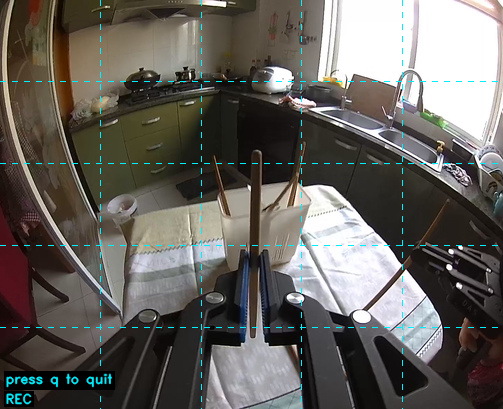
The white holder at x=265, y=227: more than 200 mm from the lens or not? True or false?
true

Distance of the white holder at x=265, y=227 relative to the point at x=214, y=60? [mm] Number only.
2295

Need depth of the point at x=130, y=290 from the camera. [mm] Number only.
343

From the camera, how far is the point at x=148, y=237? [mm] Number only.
459

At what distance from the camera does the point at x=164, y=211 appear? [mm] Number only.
531

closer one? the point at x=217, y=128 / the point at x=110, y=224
point at x=110, y=224

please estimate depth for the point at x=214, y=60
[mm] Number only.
1913

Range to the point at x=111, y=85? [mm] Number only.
1417

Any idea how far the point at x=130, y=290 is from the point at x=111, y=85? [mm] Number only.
1957

